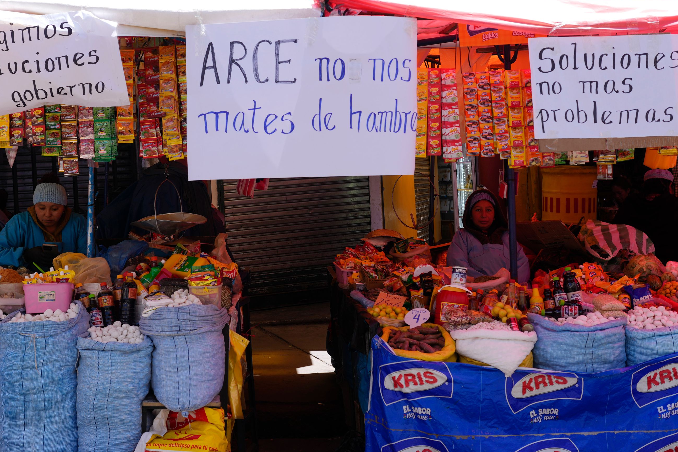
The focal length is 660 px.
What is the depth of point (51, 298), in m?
3.723
